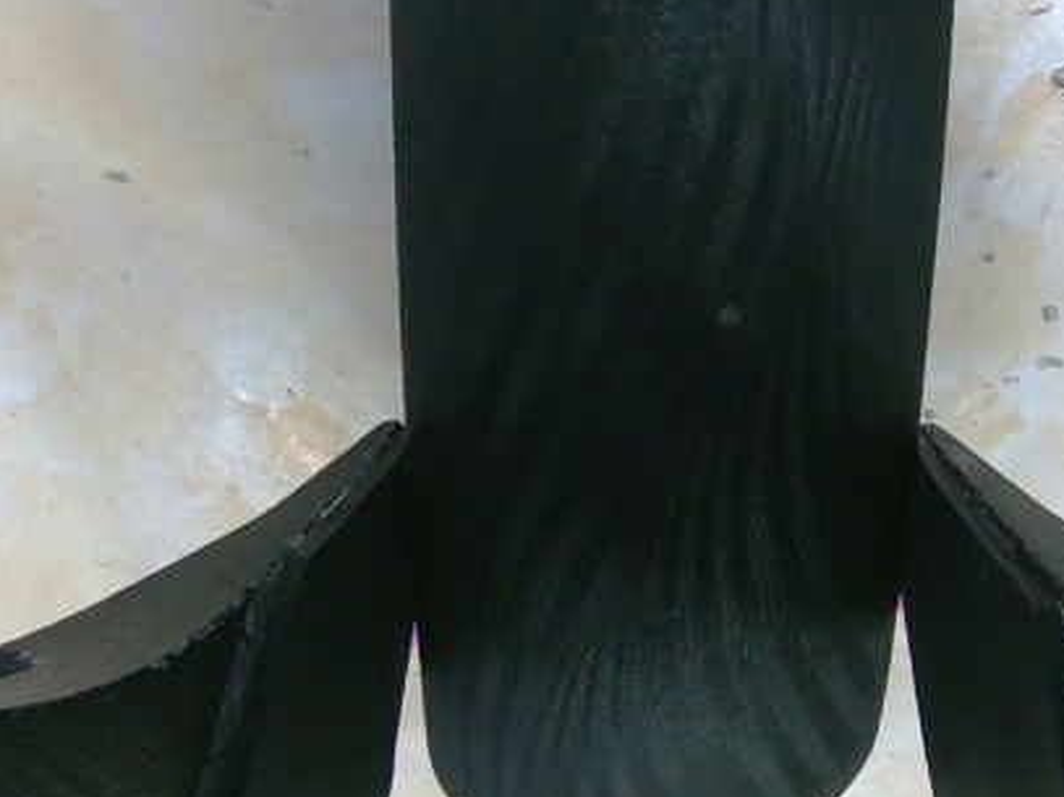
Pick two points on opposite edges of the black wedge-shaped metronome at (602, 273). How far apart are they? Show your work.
Actual size ≈ 6.0 cm
Edges: (401, 273), (931, 273)
Size in pixels = 931 - 401 = 530 px
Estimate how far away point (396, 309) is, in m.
0.159
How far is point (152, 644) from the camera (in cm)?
7.6
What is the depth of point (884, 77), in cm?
11.7
